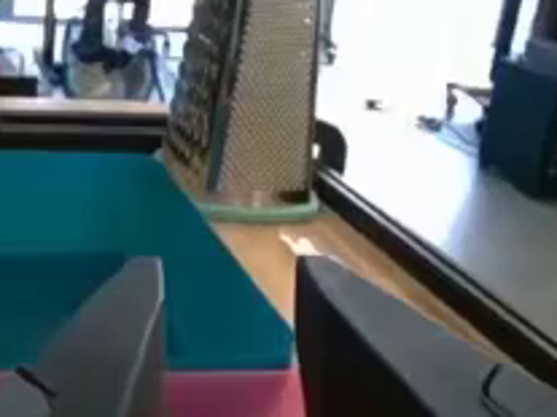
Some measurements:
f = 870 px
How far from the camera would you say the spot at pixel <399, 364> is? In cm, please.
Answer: 7.9cm
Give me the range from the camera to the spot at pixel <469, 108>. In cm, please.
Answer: 447.1cm
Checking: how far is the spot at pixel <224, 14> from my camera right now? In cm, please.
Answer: 65.6cm
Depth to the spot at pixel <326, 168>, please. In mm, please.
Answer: 791mm
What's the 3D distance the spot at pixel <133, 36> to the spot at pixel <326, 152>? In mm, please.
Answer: 3034mm
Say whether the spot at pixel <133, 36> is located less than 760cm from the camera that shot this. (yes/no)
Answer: Yes
